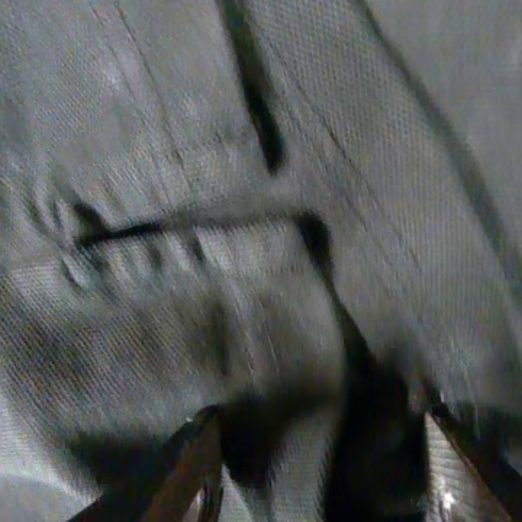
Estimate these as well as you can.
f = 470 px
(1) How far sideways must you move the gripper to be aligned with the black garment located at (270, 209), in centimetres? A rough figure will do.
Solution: 1 cm to the left
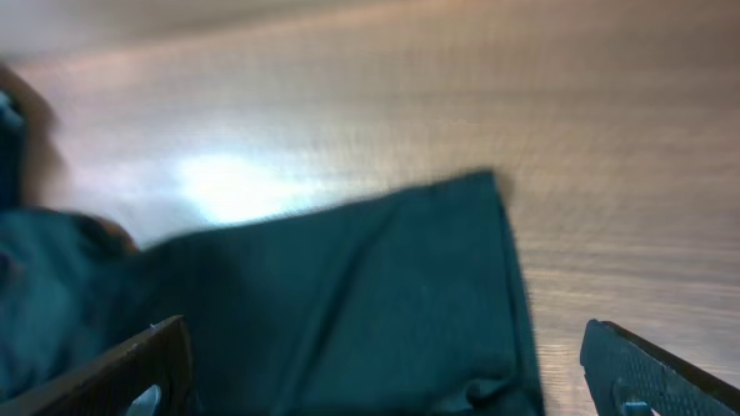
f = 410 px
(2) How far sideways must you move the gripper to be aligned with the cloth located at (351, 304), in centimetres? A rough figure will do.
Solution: 4 cm to the left
